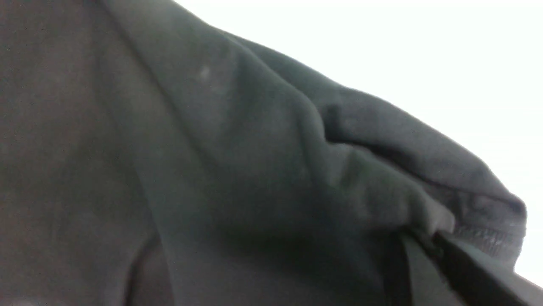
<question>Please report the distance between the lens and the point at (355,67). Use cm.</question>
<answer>19.2 centimetres.</answer>
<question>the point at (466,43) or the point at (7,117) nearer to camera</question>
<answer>The point at (7,117).</answer>
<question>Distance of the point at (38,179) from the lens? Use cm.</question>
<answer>16.3 centimetres.</answer>
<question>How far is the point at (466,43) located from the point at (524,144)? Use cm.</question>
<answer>5.7 centimetres.</answer>
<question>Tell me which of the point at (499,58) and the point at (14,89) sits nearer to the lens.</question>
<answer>The point at (14,89).</answer>
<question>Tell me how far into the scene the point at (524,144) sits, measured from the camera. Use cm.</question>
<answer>19.0 centimetres.</answer>
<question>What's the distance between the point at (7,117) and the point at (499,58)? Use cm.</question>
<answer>22.8 centimetres.</answer>
